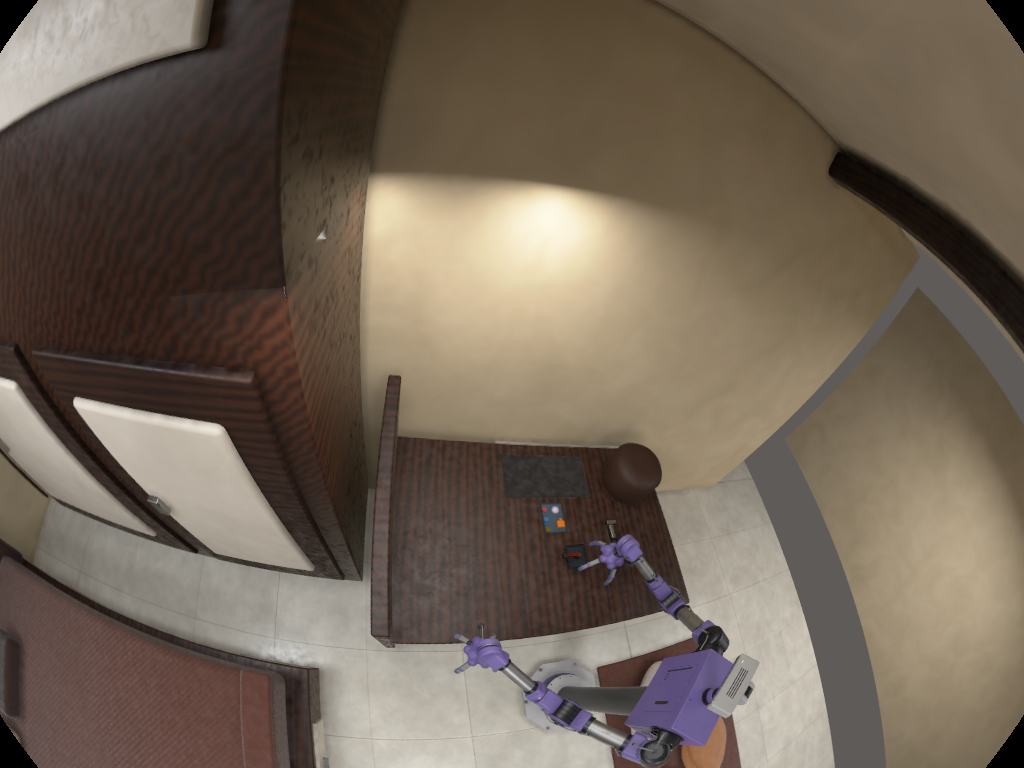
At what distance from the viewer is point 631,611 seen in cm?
155.7

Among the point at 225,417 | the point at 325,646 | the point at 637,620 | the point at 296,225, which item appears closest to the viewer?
the point at 296,225

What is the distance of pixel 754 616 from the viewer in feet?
7.924

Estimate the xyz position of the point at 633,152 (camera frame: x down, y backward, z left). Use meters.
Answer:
(-0.781, -1.024, -0.410)

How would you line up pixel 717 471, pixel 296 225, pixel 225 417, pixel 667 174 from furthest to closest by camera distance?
pixel 717 471
pixel 667 174
pixel 225 417
pixel 296 225

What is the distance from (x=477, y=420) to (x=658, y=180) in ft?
4.841

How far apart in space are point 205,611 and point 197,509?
1.329 meters

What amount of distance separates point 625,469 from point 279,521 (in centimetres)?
169.4

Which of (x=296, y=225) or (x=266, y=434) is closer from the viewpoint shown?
(x=296, y=225)

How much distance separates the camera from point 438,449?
1940mm

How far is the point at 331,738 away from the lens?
122.6 cm

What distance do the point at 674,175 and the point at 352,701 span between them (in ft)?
10.025

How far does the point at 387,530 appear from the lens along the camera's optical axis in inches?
43.73

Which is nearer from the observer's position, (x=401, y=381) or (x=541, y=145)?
(x=541, y=145)

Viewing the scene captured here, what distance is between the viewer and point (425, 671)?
5.645 feet

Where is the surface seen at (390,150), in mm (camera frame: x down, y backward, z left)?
(-727, -942, 378)

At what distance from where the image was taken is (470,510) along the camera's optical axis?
1.749m

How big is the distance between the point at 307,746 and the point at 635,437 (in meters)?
2.757

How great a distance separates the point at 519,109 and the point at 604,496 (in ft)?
6.329

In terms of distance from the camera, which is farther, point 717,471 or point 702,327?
point 717,471

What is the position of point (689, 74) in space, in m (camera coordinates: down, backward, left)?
(-1.013, -0.799, -0.581)

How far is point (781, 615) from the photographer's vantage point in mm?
2446

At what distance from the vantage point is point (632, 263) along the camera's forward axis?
1.367 m
